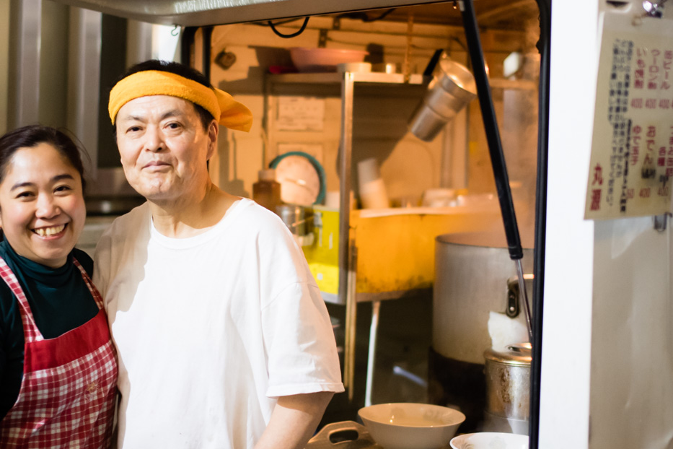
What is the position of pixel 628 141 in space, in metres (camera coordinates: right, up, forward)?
(0.60, 0.17, 1.53)

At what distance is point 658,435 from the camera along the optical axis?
1.66 metres

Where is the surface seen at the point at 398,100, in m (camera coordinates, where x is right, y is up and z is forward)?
(0.35, 0.69, 4.12)

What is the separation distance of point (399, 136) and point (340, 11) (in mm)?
2266

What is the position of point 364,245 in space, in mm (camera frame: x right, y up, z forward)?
(121, -88, 3211)

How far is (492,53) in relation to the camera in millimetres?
4253

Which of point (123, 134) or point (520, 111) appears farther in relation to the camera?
point (520, 111)

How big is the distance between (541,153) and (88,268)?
115 cm

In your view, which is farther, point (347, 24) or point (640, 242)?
point (347, 24)

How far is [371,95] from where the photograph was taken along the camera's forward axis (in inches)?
157

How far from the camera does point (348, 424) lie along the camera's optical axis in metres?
2.31

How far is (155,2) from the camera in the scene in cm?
212

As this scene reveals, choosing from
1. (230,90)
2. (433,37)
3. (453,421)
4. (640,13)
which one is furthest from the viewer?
(433,37)

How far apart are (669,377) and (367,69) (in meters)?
1.93

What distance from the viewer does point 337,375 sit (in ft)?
5.26

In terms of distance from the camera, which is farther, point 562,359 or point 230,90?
point 230,90

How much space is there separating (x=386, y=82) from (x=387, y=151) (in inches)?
36.2

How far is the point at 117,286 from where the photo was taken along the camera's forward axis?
1782 millimetres

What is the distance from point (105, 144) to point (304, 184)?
3.07 feet

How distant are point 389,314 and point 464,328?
1692mm

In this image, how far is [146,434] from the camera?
165 centimetres

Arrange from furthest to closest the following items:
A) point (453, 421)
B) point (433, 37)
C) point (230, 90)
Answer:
point (433, 37)
point (230, 90)
point (453, 421)

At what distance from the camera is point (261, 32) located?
3.43 metres
